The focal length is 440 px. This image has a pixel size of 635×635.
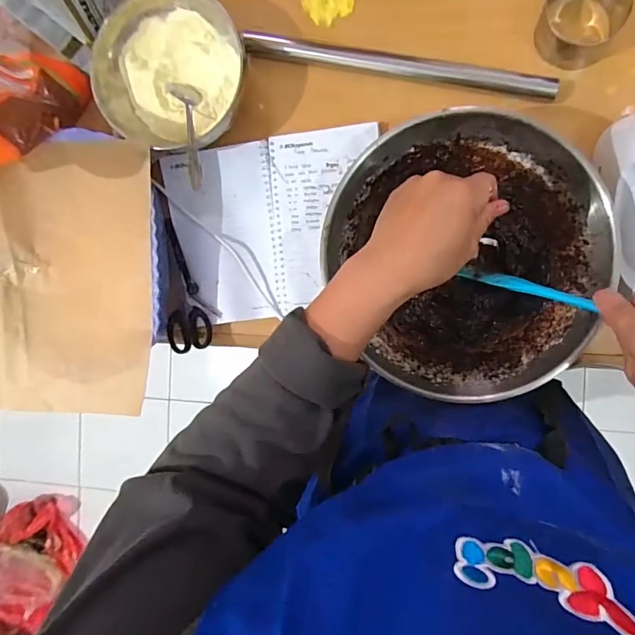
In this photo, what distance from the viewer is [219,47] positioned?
498 mm

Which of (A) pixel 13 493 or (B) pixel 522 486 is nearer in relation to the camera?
(B) pixel 522 486

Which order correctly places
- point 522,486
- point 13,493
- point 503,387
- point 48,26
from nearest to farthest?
point 522,486 → point 503,387 → point 48,26 → point 13,493

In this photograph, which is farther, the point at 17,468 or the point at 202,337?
the point at 17,468

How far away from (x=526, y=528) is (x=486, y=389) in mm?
204

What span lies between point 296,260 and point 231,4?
0.309m

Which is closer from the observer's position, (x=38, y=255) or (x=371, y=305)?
(x=371, y=305)

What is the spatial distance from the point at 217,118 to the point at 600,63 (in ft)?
1.381

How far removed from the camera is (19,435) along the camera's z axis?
1.525 metres

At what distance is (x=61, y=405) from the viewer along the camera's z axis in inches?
21.05

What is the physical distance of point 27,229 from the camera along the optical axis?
0.529m

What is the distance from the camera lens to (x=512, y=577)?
171 mm

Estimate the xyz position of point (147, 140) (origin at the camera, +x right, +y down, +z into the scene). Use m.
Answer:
(-0.201, -0.215, 0.551)

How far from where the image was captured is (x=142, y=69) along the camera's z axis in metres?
0.523

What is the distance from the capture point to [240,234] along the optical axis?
0.539m

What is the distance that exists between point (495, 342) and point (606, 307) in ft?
0.517

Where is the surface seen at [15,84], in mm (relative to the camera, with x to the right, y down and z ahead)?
(-316, -249, 500)

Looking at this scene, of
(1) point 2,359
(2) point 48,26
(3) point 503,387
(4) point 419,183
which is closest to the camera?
(4) point 419,183

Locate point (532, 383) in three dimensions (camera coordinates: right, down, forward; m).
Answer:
(0.195, 0.059, 0.377)

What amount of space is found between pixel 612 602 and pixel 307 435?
0.601 feet

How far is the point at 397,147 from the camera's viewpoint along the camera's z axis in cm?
41.6

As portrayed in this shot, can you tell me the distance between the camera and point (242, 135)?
0.533m

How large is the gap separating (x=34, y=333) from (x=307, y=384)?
0.395 metres
